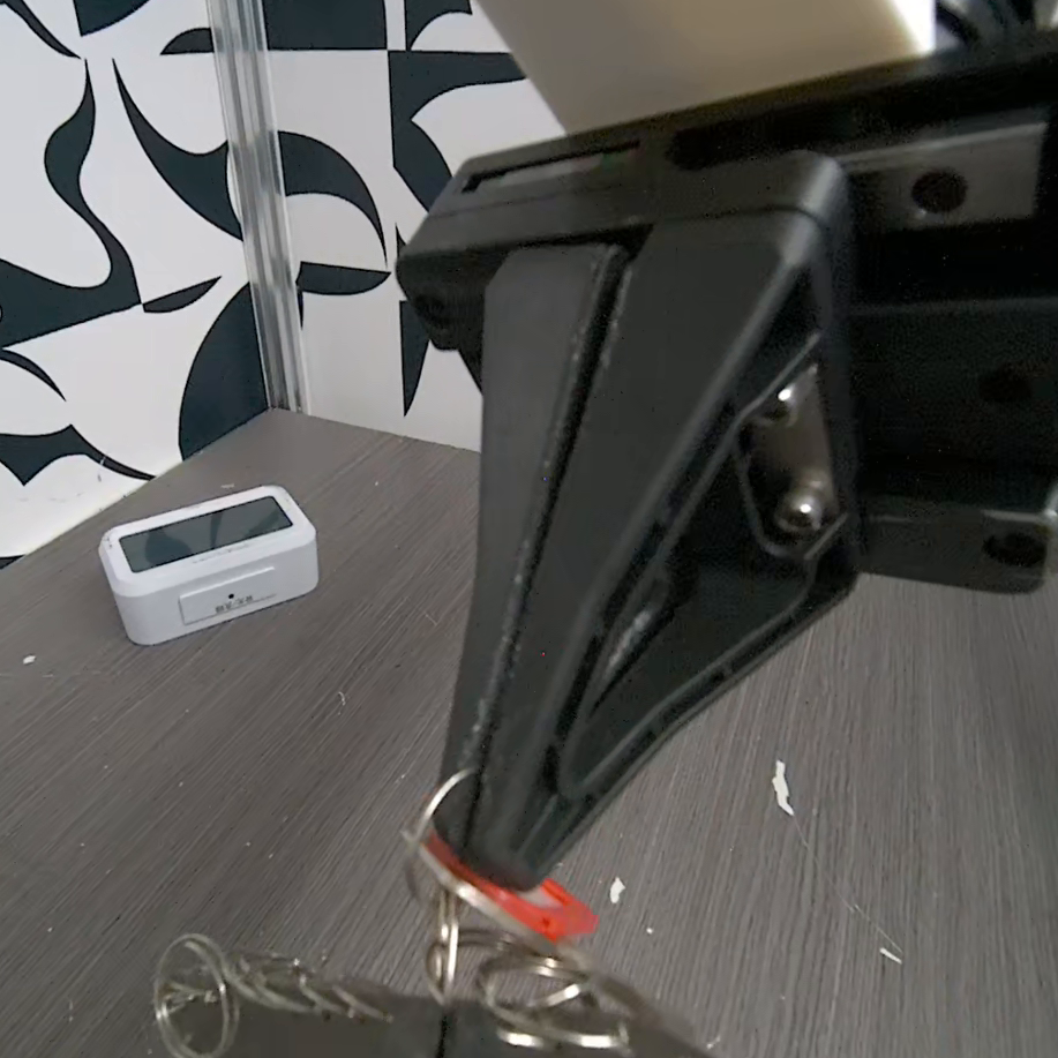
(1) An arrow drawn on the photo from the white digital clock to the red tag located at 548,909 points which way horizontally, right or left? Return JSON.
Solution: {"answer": "right"}
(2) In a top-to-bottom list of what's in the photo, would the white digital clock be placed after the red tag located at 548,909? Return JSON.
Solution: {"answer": "no"}
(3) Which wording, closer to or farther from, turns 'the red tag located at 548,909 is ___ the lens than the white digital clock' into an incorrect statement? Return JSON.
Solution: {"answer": "farther from"}
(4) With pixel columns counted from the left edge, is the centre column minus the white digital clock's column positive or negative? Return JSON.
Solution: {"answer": "positive"}
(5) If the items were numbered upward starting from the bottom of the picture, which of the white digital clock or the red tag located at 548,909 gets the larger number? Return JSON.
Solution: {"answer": "the white digital clock"}
